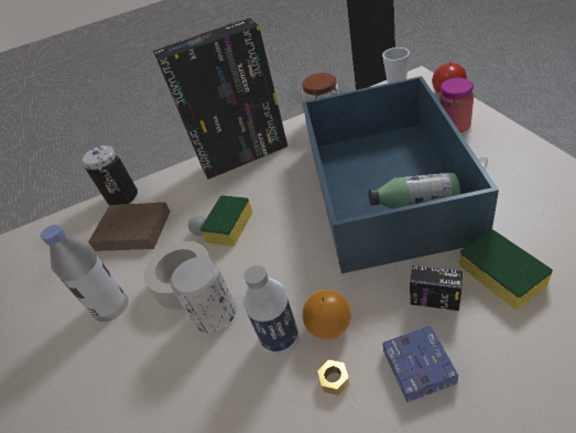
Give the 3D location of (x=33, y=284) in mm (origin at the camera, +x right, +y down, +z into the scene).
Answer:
(-490, 132, 915)

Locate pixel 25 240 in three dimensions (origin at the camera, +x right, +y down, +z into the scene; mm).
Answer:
(-560, 52, 1017)

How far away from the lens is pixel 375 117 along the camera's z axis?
1.01m

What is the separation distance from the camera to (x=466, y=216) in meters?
0.72

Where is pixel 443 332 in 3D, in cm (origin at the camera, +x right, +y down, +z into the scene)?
(23.0, 17.1, 66.9)

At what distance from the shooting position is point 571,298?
66.5 cm

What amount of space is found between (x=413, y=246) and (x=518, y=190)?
258 millimetres

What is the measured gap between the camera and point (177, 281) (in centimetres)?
69.7

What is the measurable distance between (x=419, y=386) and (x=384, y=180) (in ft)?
1.47

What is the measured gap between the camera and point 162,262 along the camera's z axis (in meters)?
0.83

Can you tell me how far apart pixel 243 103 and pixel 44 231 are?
0.46 metres

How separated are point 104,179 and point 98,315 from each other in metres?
0.31

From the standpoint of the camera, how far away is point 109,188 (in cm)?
99.5

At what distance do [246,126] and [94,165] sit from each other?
320 millimetres

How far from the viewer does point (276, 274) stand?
2.659ft

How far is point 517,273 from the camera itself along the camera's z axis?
0.67 meters

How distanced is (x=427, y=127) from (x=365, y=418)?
619 millimetres

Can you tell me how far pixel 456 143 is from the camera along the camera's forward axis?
811mm
